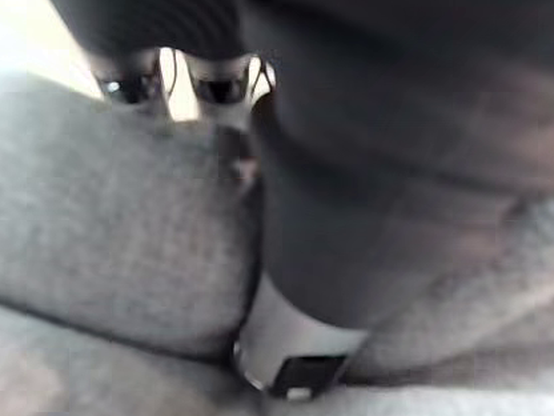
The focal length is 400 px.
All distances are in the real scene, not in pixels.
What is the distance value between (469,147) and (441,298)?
0.03 meters

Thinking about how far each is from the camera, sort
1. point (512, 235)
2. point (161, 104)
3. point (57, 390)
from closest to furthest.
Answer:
point (512, 235) < point (57, 390) < point (161, 104)

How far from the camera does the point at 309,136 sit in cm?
5.9

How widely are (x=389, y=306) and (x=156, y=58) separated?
0.315ft

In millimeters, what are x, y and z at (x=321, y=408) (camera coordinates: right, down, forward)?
(11, 48, 92)

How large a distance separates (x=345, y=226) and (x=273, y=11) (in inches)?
1.19

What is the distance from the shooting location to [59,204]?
0.10 metres

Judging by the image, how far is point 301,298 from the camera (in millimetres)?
76

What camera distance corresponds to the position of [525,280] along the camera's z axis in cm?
6.5

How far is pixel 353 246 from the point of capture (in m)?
0.06

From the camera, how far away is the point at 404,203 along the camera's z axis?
57mm

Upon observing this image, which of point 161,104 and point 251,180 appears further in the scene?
point 161,104

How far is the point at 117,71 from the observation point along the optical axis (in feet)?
0.38

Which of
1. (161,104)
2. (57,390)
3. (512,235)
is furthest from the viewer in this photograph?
(161,104)

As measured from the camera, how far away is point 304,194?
61 millimetres

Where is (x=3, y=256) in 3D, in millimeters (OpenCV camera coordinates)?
(-62, 11, 93)

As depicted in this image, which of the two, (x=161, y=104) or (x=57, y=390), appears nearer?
(x=57, y=390)

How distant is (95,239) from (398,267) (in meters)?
0.07

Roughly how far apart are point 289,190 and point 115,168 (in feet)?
0.18

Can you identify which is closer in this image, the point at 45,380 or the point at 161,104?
the point at 45,380

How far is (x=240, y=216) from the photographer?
0.10m

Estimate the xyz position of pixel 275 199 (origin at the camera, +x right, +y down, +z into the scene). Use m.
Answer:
(0.000, -0.001, 0.067)

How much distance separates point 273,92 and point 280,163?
12 millimetres
